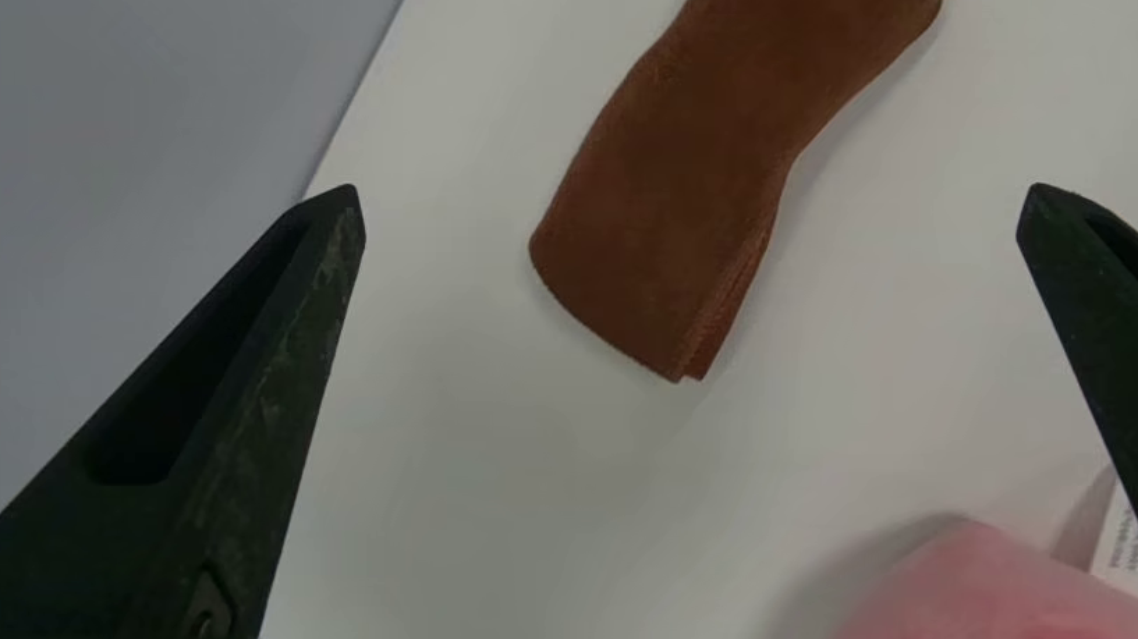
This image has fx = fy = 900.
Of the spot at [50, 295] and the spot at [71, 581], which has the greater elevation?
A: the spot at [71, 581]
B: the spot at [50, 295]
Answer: A: the spot at [71, 581]
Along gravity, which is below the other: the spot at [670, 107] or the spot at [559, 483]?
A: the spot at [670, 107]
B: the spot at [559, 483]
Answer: B: the spot at [559, 483]
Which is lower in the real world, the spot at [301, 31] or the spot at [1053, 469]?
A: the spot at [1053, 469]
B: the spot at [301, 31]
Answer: A: the spot at [1053, 469]
